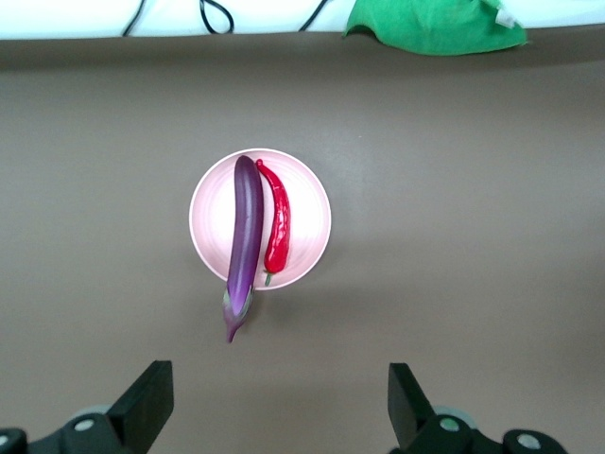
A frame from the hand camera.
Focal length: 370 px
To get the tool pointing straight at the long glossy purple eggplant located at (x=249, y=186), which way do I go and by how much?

left 6.5 cm; up 9.2 cm

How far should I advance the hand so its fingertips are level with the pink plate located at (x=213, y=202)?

36.5 cm

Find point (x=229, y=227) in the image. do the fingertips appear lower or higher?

lower

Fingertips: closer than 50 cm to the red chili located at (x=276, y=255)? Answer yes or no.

yes

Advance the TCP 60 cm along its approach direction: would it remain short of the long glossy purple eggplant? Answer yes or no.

no

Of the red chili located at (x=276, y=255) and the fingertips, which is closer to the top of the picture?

the red chili located at (x=276, y=255)

